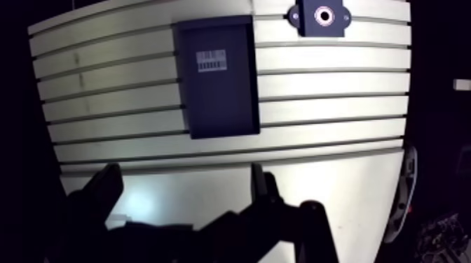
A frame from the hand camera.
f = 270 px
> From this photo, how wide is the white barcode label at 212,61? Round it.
approximately 5 centimeters
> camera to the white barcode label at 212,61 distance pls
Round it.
approximately 45 centimeters
